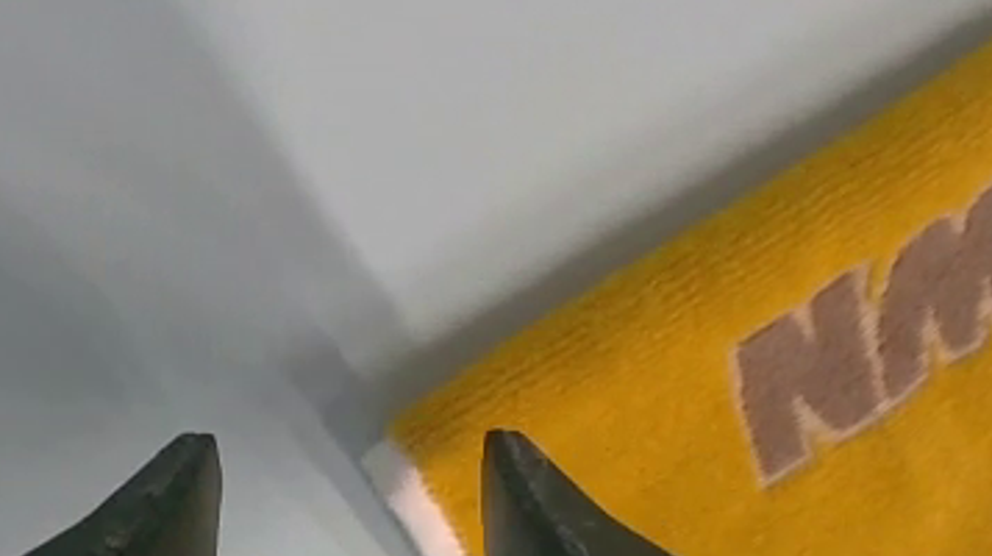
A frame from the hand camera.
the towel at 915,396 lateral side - Right.
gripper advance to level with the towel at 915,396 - 1.3in.
